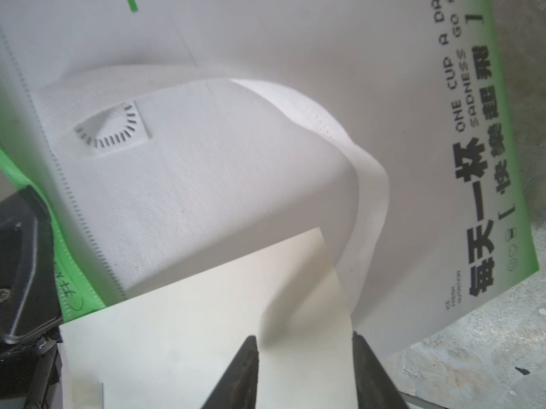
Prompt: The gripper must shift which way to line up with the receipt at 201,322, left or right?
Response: left

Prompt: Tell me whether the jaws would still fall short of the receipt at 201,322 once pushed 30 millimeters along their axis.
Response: no

